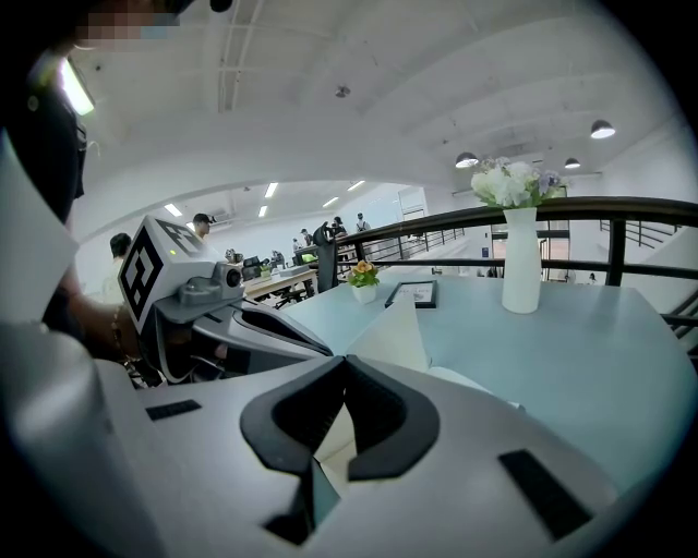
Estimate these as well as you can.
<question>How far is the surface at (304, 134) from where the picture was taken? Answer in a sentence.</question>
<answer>The distance from the camera to the surface at (304, 134) is 2222 millimetres.</answer>
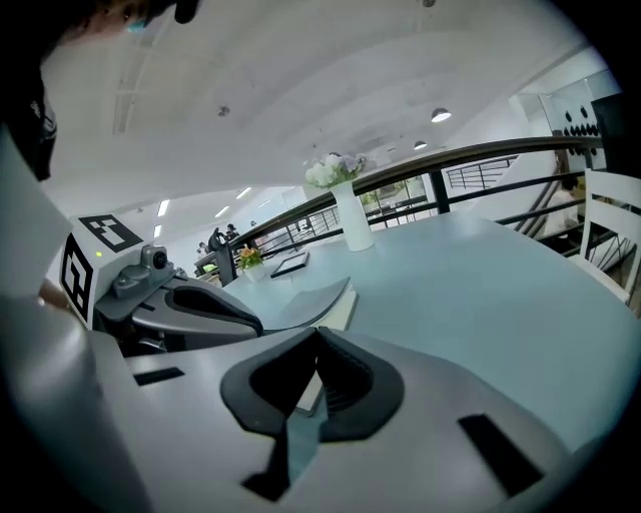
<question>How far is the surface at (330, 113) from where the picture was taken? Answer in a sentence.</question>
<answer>The distance from the camera to the surface at (330, 113) is 3126 millimetres.</answer>
